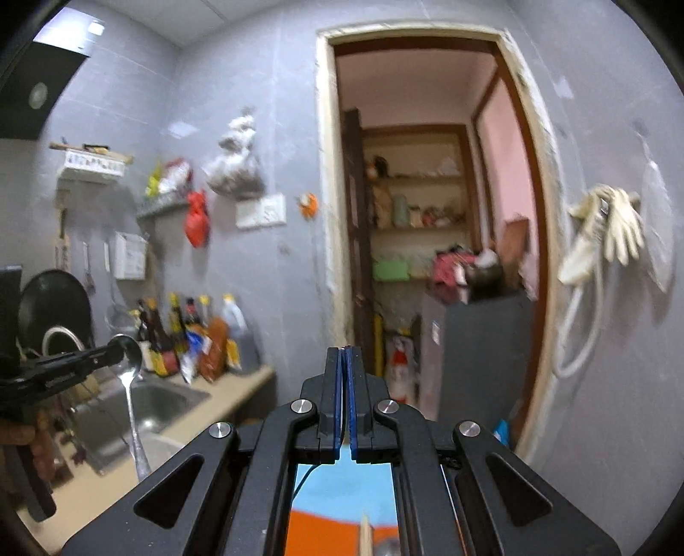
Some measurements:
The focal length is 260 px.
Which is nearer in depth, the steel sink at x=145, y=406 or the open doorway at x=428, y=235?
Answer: The steel sink
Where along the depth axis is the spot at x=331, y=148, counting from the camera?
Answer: 72.0 cm
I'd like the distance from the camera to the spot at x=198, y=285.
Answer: 87.4 cm
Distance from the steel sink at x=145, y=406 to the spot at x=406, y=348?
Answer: 157.7 cm
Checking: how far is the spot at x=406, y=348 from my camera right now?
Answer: 174.8 cm
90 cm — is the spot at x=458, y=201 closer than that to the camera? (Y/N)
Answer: N
